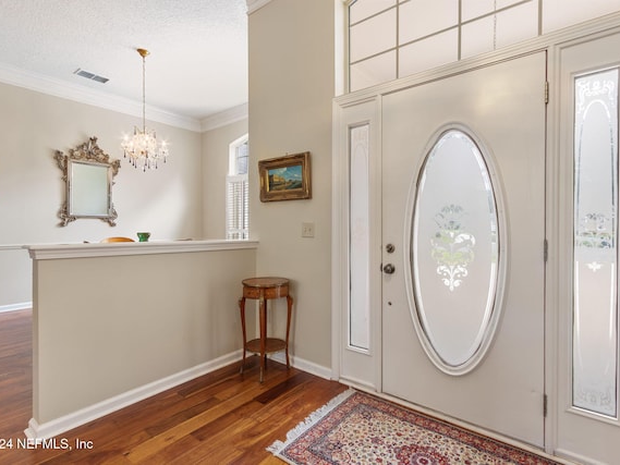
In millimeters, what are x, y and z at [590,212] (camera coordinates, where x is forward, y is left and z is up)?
(1523, -1357, 95)

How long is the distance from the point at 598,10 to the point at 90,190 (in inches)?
240

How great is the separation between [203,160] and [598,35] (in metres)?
6.30

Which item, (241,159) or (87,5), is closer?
(87,5)

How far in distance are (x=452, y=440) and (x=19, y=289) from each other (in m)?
5.64

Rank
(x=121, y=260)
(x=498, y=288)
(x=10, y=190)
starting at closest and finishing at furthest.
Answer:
(x=498, y=288), (x=121, y=260), (x=10, y=190)

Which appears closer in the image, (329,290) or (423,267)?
(423,267)

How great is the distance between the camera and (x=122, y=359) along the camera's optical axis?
2.22 meters

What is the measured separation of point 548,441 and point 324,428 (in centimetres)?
117

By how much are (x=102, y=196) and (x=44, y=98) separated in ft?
5.00

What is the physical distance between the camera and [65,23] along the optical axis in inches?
138

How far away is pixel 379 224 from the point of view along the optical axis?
2.24m

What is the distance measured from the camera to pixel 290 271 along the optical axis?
9.14ft

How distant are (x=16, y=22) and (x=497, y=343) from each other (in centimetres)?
528

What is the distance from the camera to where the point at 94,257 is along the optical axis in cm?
208

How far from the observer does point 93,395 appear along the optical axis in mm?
2075

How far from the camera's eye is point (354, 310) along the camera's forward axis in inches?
95.1

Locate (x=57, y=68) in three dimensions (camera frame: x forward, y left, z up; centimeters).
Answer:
(448, 338, 220)

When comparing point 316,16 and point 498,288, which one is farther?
point 316,16

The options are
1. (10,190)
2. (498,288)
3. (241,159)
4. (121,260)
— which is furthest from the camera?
(241,159)

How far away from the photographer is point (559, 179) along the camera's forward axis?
5.16 ft

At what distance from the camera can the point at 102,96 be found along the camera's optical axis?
5.30 m

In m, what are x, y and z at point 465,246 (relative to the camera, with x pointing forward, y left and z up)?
(1.88, -0.92, -0.08)
